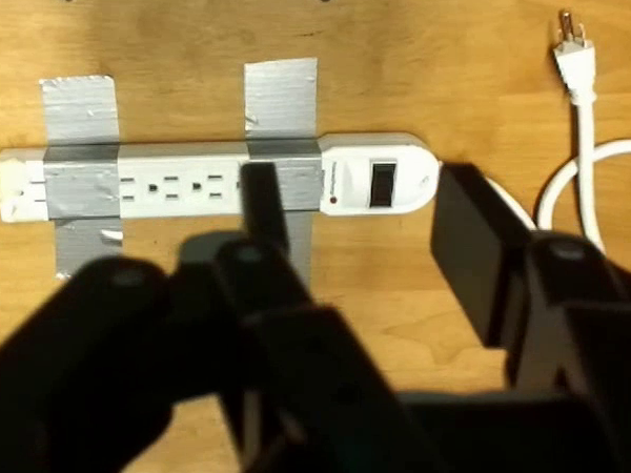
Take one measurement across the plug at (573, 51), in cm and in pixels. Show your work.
True span ≈ 6.1 cm
Opposite edges: (570, 12), (578, 105)
Span in the image = √((578 - 570)² + (105 - 12)²) = 93 px
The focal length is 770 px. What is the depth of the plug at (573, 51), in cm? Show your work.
Depth = focal length × true span / span in the image = 770 × 6.1 / 93 = 50.5 cm
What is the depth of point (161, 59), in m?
0.50
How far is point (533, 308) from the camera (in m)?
0.12
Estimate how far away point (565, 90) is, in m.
0.53
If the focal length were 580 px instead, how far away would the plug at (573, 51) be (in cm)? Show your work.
Depth = focal length × true span / span in the image = 580 × 6.1 / 93 = 38.0 cm
